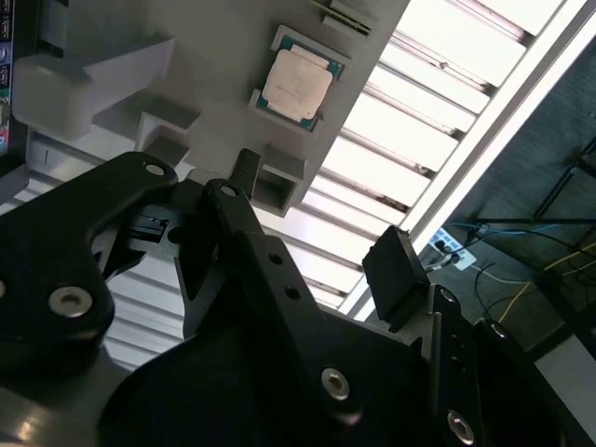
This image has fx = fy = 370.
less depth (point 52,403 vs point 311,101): point 52,403
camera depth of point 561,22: 25.9cm
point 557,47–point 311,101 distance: 18.4cm
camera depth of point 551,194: 118.4cm
